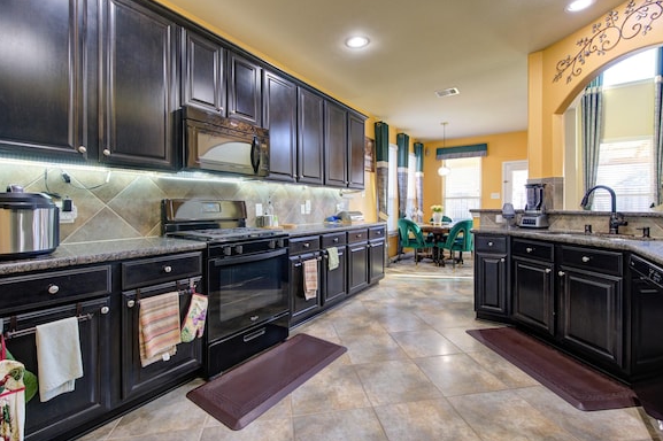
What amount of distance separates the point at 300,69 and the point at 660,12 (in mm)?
3054

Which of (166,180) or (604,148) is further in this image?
(604,148)

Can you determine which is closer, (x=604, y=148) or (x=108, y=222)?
(x=108, y=222)

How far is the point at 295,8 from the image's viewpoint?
246cm

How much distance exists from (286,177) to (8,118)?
2.05 m

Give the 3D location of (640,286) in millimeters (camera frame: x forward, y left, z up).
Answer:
(1802, -1788, -384)

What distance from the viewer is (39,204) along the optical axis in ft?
4.47

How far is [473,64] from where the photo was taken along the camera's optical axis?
3.59 metres

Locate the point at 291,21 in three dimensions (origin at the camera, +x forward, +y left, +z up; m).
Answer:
(2.63, 0.35, 1.72)

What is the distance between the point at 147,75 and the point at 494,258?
129 inches

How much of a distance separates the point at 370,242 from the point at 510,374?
2262mm

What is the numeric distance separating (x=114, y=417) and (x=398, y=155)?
612 centimetres

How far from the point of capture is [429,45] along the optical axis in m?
3.11

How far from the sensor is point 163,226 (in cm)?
229

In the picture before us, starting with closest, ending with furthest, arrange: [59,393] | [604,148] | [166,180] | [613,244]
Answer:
[59,393] < [613,244] < [166,180] < [604,148]

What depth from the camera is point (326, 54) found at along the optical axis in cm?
324

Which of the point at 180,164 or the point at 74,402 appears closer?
the point at 74,402

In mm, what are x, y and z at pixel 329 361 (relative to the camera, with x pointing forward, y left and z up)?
(2273, 20, -1059)

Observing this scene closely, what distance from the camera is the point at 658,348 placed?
1.61 m

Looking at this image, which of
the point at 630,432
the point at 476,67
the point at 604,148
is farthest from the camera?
the point at 604,148

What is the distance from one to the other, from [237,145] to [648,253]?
8.86ft

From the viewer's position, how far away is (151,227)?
2.24 metres

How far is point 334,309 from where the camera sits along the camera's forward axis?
3.46 meters
